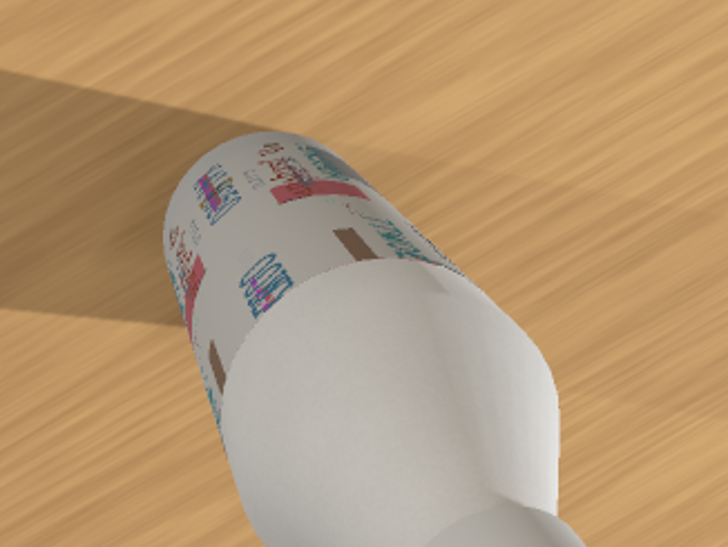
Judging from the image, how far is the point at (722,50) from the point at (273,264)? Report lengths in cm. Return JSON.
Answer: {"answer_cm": 18.6}
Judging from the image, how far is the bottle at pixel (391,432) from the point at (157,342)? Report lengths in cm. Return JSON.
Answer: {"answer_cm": 16.4}
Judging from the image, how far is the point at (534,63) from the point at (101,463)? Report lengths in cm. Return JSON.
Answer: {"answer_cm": 17.6}
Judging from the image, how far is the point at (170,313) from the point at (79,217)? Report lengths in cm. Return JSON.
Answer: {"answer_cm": 3.9}
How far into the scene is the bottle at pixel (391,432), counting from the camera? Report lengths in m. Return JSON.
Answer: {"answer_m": 0.167}
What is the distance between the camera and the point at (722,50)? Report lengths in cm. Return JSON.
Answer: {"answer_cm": 33.5}
